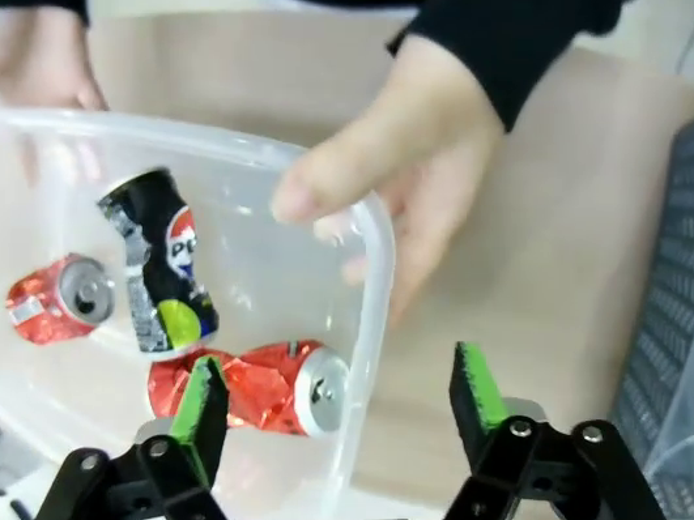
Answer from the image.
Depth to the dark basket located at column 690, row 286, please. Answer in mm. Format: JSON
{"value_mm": 219}
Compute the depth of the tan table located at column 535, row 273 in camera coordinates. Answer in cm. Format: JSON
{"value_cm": 33.8}
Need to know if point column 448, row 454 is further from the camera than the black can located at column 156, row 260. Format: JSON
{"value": true}
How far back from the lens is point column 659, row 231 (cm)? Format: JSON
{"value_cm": 30.1}
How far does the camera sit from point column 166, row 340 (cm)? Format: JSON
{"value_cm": 21.7}
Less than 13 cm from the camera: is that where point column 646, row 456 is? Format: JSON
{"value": false}
